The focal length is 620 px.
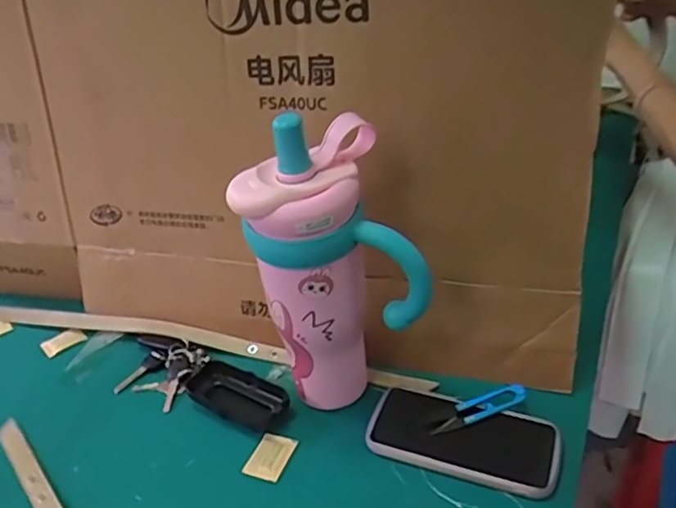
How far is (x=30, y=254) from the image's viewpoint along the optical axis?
0.80 m

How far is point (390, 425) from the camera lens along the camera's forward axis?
597 millimetres

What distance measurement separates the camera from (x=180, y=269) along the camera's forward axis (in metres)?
0.74

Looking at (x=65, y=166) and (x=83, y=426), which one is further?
(x=65, y=166)

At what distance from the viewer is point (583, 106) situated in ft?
1.78

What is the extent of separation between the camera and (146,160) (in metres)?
0.69

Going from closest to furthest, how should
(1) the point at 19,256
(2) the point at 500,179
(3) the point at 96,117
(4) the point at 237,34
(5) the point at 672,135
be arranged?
(2) the point at 500,179 < (4) the point at 237,34 < (3) the point at 96,117 < (1) the point at 19,256 < (5) the point at 672,135

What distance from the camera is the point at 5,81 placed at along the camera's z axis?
2.326 feet

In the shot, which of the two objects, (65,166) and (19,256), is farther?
(19,256)

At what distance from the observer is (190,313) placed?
0.76m

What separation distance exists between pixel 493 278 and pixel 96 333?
1.598 ft

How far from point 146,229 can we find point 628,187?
910mm

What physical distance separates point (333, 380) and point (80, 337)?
1.165ft

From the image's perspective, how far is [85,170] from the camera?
0.72 metres

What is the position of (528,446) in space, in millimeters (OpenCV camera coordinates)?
(177, 179, 576)

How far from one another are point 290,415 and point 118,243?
0.997ft

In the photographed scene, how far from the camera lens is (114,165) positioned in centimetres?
70.9

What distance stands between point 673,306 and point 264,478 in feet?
2.62

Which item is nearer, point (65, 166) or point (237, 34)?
point (237, 34)

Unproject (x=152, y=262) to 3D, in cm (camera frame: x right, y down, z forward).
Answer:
(-22.3, 1.0, 74.5)

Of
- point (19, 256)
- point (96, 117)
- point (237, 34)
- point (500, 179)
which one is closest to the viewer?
point (500, 179)

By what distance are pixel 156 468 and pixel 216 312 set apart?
199 millimetres

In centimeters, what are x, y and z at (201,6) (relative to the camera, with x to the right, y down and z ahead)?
(-13.7, -24.9, 62.3)
